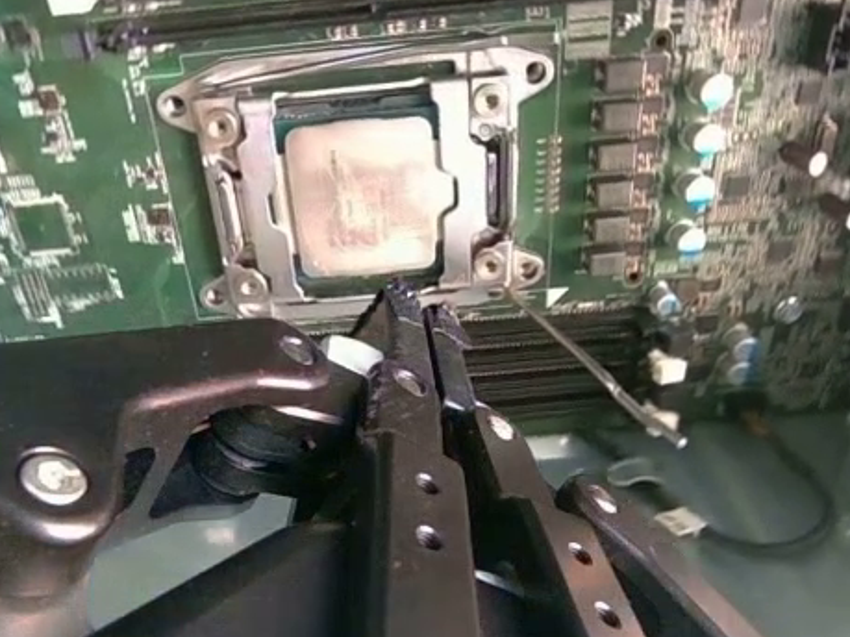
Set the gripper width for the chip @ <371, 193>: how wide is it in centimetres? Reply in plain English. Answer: Probably around 4.4cm.
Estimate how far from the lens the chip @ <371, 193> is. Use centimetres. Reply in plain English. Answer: Looks like 19.7cm.
